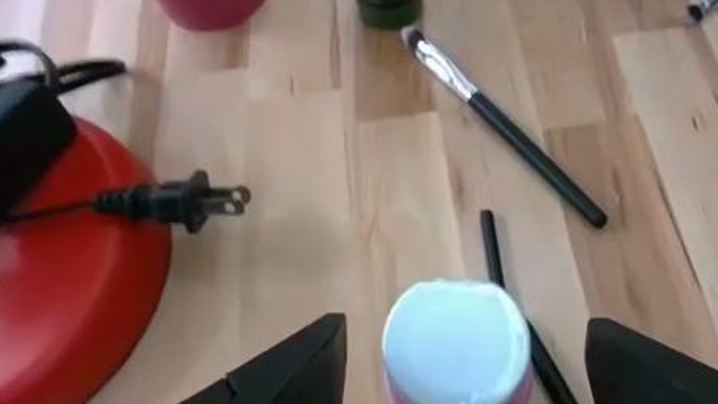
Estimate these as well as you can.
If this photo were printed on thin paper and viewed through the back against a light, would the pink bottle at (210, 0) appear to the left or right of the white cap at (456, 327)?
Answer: right
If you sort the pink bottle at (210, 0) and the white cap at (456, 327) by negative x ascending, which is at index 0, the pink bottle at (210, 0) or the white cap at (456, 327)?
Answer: the white cap
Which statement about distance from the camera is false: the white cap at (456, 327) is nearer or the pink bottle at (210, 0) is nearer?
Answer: the pink bottle is nearer
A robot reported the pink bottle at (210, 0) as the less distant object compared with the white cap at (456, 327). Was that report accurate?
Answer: no
